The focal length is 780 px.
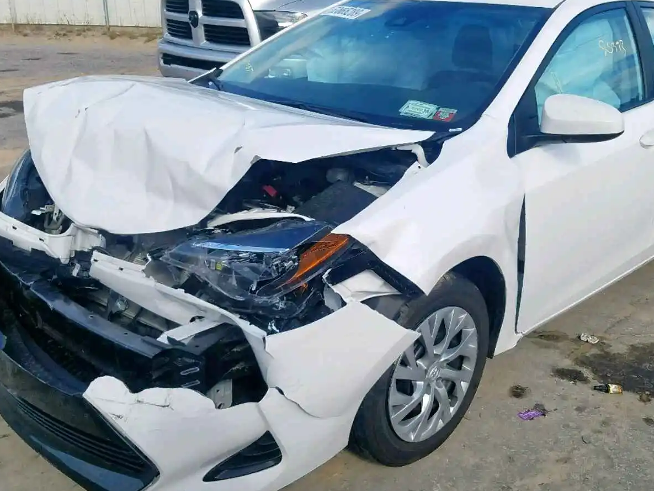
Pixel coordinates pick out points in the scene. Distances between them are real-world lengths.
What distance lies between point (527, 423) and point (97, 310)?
186cm

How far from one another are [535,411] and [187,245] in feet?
5.81

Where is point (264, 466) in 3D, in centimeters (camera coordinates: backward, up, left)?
(-254, -72, 20)

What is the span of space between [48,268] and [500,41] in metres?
2.16

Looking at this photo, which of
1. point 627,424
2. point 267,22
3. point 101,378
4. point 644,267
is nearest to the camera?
point 101,378

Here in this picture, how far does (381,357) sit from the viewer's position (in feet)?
8.57

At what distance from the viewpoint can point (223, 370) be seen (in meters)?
2.42

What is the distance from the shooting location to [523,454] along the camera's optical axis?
10.4 ft

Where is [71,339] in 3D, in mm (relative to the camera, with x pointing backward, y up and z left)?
(-2646, -315, 858)

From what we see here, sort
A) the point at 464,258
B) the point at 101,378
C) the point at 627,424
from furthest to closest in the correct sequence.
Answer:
1. the point at 627,424
2. the point at 464,258
3. the point at 101,378

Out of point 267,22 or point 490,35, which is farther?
point 267,22

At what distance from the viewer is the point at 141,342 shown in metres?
2.43

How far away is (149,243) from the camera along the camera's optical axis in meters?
2.81

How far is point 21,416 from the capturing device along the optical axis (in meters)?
2.73

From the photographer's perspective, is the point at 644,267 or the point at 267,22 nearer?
the point at 644,267

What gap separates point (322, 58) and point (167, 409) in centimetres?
218

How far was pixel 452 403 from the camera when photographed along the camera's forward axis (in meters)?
3.15

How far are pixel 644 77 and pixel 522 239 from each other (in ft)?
4.68

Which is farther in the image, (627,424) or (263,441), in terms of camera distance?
(627,424)

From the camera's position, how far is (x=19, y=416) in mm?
2738

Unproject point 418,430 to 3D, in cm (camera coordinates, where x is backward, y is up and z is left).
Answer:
(-300, -71, -35)

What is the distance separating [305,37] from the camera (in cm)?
415

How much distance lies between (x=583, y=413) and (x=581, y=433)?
158 mm
